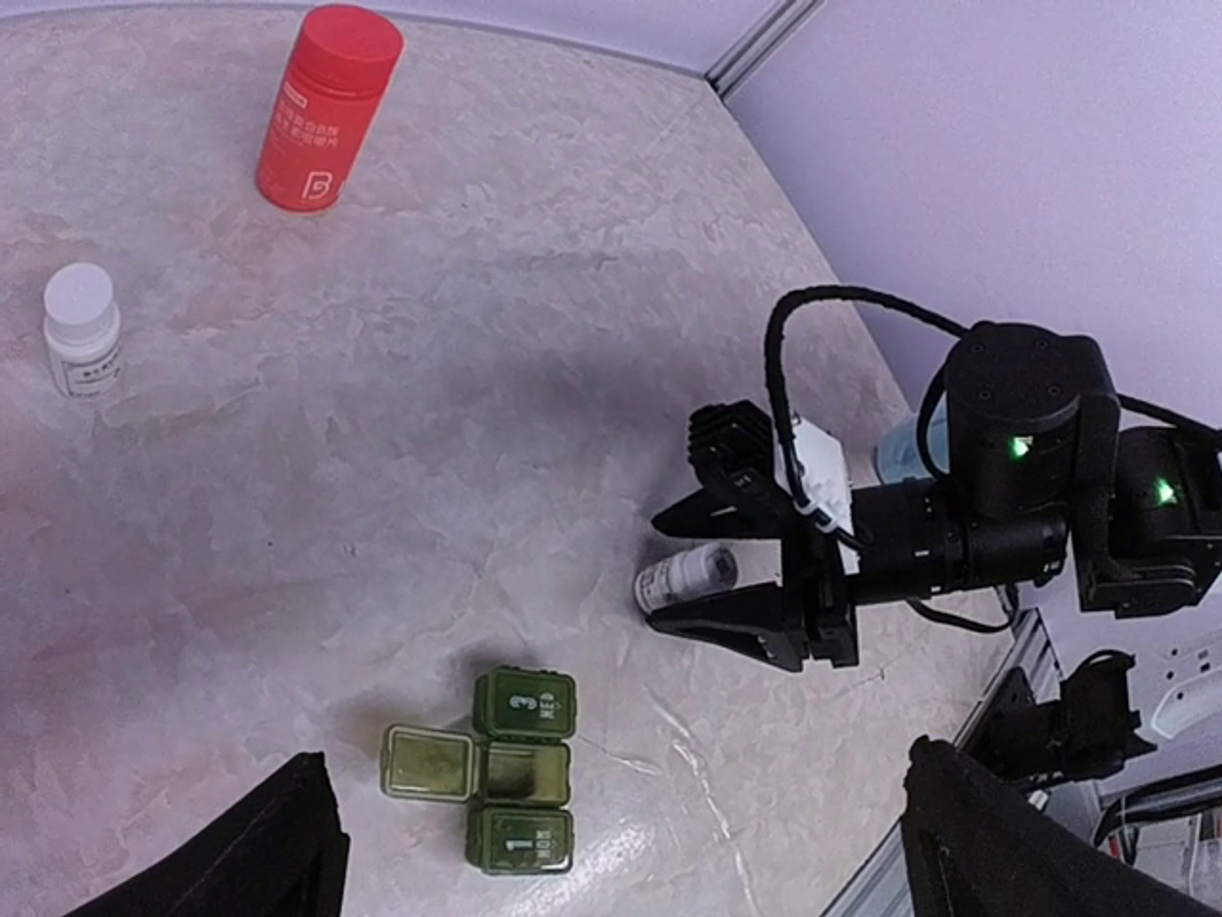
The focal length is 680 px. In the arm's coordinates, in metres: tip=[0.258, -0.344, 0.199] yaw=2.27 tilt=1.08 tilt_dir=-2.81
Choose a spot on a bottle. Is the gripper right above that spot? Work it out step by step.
Bottle: at (346, 52)
Where the gripper would land: (350, 789)
Offset right in the image ≈ -0.086 m
Offset up in the image ≈ 0.280 m
Image right, in the arm's axes = (cos(yaw), sin(yaw)) = (cos(2.27), sin(2.27)) = (-0.644, 0.765)
Image up, in the arm's axes = (-sin(yaw), cos(yaw)) = (-0.765, -0.644)
Move = offset right × image right + offset up × image up = -0.086 × (-0.644, 0.765) + 0.280 × (-0.765, -0.644) = (-0.159, -0.246) m
Goal = tip + move = (0.258, -0.344) + (-0.159, -0.246) = (0.099, -0.590) m
Length of the move = √((-0.159)² + (-0.246)²) = 0.293 m
Lined up (within 0.02 m)? 0.293 ≥ 0.02, so no
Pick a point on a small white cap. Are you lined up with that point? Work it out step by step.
Small white cap: at (79, 297)
Where the gripper would land: (350, 789)
Offset right in the image ≈ -0.147 m
Offset up in the image ≈ 0.146 m
Image right, in the arm's axes = (cos(yaw), sin(yaw)) = (cos(2.27), sin(2.27)) = (-0.644, 0.765)
Image up, in the arm's axes = (-sin(yaw), cos(yaw)) = (-0.765, -0.644)
Move = offset right × image right + offset up × image up = -0.147 × (-0.644, 0.765) + 0.146 × (-0.765, -0.644) = (-0.017, -0.206) m
Goal = tip + move = (0.258, -0.344) + (-0.017, -0.206) = (0.241, -0.550) m
Length of the move = √((-0.017)² + (-0.206)²) = 0.207 m
Lined up (within 0.02 m)? 0.207 ≥ 0.02, so no
